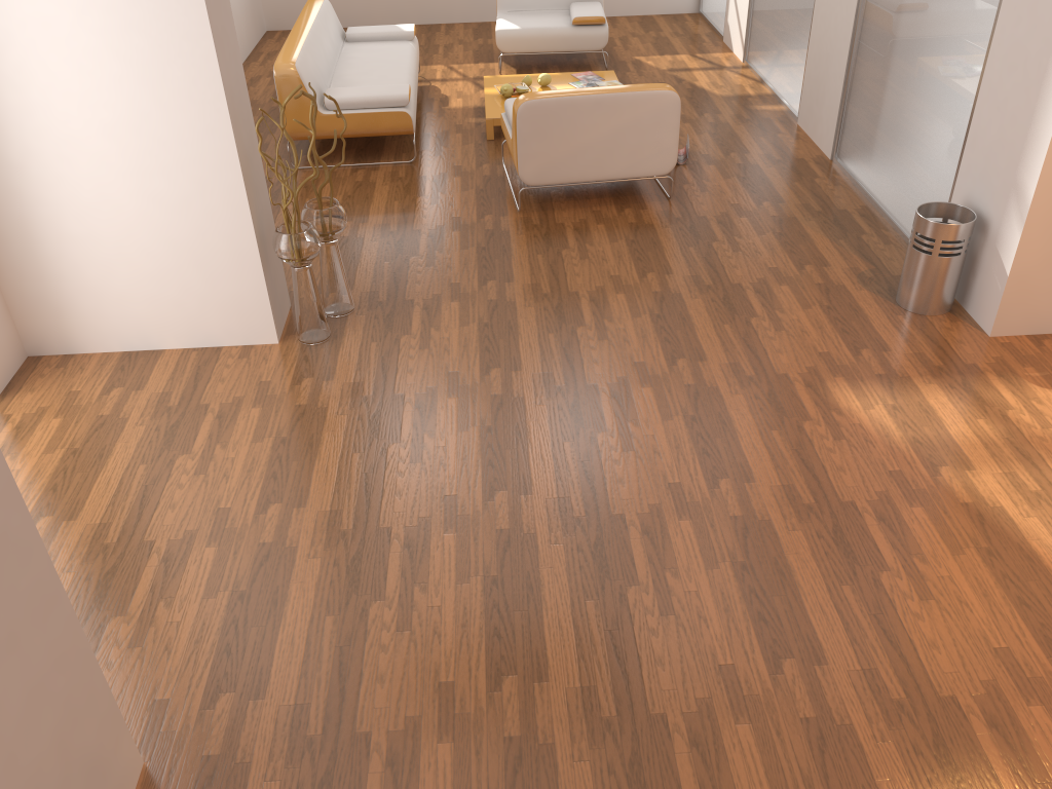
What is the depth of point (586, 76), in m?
6.854
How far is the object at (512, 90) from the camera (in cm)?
654.0
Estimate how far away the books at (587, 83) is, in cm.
671.7
